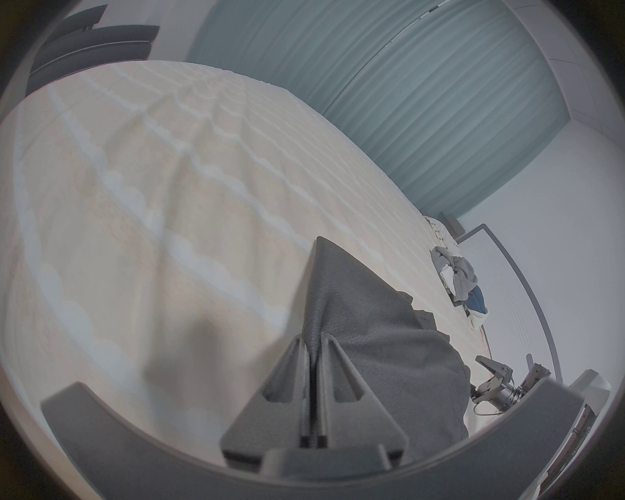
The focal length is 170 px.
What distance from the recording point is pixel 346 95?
1.03 meters

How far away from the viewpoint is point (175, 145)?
4.69 inches

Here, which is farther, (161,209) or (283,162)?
(283,162)

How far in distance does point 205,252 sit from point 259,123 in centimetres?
27.9

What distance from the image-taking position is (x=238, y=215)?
0.422ft

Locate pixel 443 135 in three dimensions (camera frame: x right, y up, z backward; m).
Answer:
(1.124, 0.971, -1.026)

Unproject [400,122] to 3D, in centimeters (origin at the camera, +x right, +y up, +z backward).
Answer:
(72.7, 104.5, -107.3)

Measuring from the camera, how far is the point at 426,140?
3.621 feet

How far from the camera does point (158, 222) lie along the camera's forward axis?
8.4cm

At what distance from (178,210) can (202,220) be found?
0.02 metres

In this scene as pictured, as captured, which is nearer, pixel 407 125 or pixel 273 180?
pixel 273 180

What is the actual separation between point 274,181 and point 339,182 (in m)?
0.17

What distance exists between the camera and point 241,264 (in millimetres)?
109

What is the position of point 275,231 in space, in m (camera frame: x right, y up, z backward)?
(-0.031, 0.017, -0.145)

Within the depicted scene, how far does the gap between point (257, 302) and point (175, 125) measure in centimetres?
21.1

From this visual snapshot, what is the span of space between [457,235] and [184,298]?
1969 millimetres

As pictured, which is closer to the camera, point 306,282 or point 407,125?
point 306,282

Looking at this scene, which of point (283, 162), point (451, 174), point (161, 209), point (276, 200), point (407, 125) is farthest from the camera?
point (451, 174)

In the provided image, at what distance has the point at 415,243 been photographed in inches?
18.46

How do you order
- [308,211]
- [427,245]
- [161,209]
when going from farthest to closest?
1. [427,245]
2. [308,211]
3. [161,209]

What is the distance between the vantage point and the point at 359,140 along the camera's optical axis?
49.45 inches

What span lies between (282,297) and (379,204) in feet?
1.29

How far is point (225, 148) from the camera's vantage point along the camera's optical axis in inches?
6.34
